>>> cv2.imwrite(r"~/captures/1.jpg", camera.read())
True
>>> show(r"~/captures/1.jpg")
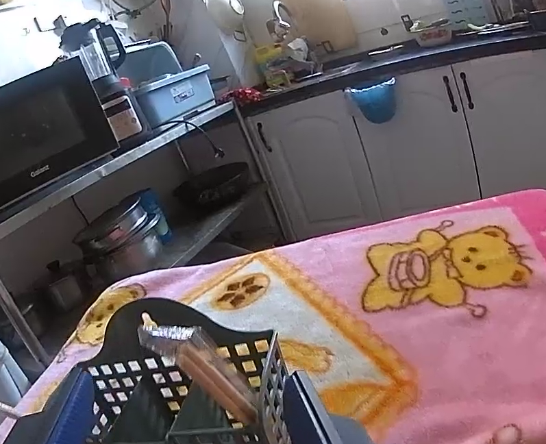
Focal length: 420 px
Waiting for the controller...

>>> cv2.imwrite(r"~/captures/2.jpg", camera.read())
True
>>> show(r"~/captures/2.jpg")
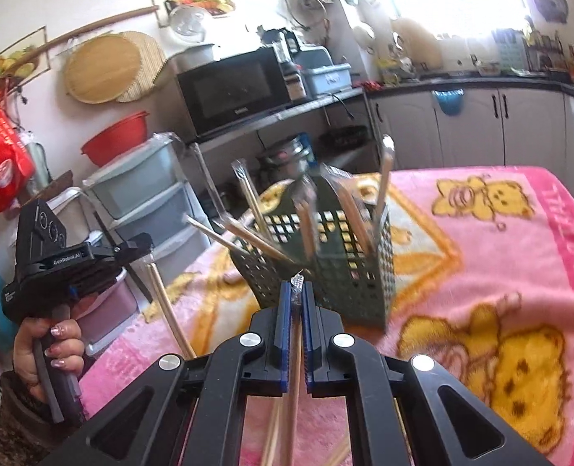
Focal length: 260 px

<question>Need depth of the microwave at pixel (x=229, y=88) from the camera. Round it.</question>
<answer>Approximately 0.81m.</answer>
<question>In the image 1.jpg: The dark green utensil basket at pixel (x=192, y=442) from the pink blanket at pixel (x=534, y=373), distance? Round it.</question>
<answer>About 0.28m, straight-line.</answer>
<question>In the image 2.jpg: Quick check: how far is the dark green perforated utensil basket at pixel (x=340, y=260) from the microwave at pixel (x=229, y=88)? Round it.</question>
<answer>Around 0.83m.</answer>
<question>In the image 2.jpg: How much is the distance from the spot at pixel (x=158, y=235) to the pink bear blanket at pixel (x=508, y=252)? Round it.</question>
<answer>Looks like 0.95m.</answer>
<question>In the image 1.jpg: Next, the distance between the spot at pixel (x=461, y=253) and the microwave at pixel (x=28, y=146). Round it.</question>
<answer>About 0.85m.</answer>
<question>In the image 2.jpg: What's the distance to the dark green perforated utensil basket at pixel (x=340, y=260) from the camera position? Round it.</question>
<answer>Close to 0.23m.</answer>
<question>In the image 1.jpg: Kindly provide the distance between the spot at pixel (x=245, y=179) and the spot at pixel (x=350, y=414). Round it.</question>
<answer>approx 1.35m</answer>
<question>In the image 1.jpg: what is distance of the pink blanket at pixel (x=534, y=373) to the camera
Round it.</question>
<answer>It's 0.28m away.</answer>
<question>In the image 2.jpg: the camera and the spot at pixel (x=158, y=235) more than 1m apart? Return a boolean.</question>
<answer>False</answer>
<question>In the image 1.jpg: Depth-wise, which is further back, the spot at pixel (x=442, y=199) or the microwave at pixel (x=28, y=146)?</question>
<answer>The spot at pixel (x=442, y=199), it's more distant.</answer>
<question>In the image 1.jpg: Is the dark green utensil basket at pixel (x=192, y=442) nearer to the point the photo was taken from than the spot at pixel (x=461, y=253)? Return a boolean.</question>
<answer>True</answer>
